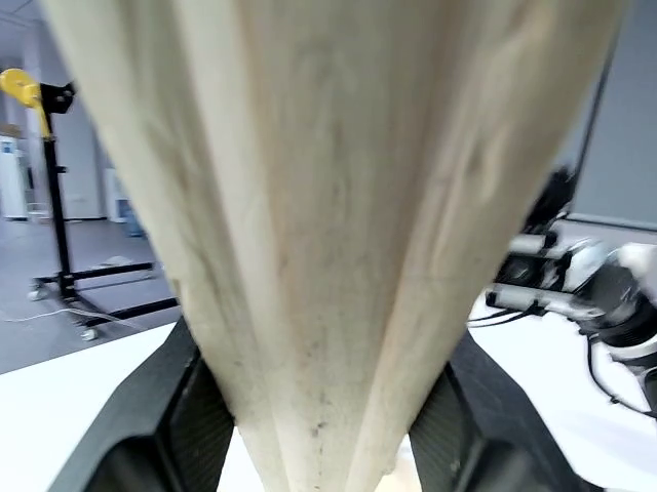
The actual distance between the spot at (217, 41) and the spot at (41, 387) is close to 50.5 centimeters.
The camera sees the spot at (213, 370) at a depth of 6.2 centimeters.
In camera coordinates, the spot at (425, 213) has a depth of 4.1 centimeters.
